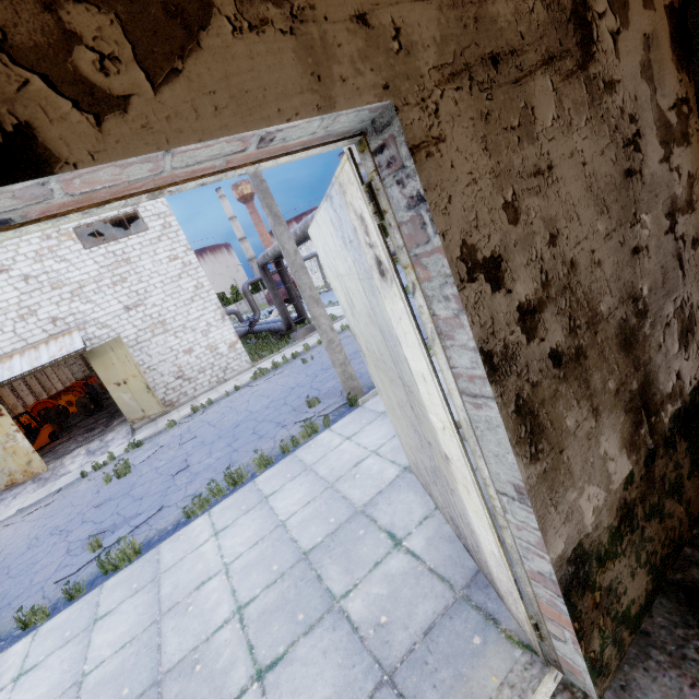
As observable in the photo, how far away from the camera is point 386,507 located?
512cm

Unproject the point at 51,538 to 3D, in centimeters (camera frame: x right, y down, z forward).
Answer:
(-766, 488, 900)

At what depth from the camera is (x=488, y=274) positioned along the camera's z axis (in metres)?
1.75

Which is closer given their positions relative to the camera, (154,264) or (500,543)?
(500,543)

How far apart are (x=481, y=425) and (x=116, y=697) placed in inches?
213

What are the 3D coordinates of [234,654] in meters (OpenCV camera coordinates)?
(-1.30, 3.45, 3.95)

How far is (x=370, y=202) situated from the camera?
1.78m

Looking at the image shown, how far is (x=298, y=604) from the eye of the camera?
4.21 meters

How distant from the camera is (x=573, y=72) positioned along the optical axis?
6.76ft

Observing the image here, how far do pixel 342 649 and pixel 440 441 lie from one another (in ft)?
8.48

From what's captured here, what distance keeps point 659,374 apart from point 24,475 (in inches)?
807

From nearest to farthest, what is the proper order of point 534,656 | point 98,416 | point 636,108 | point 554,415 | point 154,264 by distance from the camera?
point 554,415, point 636,108, point 534,656, point 154,264, point 98,416

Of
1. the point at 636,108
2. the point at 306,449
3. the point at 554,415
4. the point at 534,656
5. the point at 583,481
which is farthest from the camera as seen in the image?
the point at 306,449

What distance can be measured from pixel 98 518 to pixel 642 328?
1164 centimetres

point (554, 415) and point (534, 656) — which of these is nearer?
point (554, 415)

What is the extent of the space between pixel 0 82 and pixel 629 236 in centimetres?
322

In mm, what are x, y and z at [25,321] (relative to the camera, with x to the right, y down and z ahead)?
(-14000, -1204, 15109)

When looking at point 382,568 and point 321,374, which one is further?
point 321,374

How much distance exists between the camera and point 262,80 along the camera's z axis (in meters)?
1.19

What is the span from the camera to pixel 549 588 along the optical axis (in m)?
2.21

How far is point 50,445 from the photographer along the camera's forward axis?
2052cm

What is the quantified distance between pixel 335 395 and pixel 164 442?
23.6ft

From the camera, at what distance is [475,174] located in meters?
1.69
